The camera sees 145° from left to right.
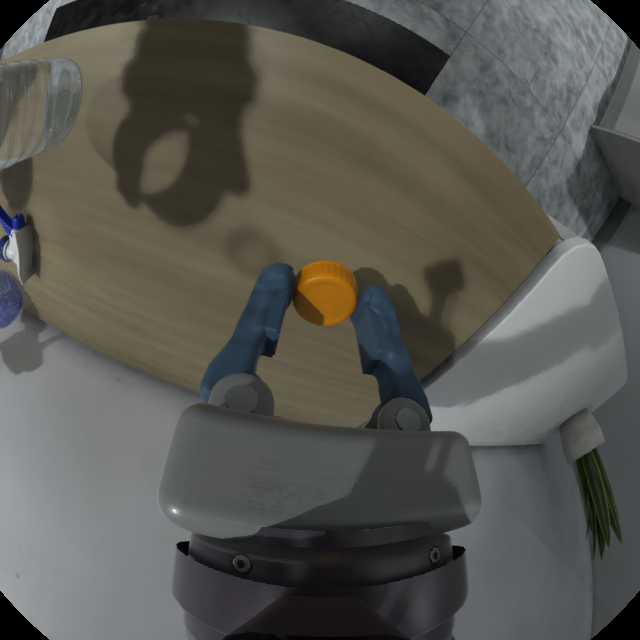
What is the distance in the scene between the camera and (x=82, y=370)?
9.68 inches

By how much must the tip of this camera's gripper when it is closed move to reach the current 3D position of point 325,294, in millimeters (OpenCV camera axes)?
(0, 1, -9)

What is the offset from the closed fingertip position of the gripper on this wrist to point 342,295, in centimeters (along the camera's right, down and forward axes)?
(0.8, 0.1, -0.9)

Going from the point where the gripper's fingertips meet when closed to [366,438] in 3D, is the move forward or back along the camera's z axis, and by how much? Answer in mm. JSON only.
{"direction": "back", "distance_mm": 74}

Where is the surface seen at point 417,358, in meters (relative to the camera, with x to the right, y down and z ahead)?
(0.104, 0.041, 0.255)

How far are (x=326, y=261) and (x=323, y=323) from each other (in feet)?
0.10

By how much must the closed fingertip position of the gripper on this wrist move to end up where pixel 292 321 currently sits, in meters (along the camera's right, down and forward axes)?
(-0.027, 0.014, 0.099)

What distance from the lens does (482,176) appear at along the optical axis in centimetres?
12.8

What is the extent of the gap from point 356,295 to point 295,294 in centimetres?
2.8

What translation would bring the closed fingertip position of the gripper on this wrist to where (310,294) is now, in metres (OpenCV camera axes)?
(-0.007, 0.001, -0.009)

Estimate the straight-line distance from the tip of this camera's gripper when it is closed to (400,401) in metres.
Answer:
0.07

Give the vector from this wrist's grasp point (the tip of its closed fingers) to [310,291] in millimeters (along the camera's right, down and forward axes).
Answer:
(-7, 0, -10)

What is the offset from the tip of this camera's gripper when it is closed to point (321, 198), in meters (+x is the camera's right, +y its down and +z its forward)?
(-0.001, -0.065, 0.027)

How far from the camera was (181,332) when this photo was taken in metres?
0.24

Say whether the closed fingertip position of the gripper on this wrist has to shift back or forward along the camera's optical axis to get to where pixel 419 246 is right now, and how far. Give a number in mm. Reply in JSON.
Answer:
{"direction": "forward", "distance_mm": 47}

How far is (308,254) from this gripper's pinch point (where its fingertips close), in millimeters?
66

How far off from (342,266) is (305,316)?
30 mm

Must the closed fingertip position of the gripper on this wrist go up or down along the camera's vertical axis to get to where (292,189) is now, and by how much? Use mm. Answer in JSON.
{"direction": "up", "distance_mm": 70}

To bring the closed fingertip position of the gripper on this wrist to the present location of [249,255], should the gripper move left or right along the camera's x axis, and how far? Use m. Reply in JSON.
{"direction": "left", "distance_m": 0.054}

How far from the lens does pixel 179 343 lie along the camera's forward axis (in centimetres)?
24.8
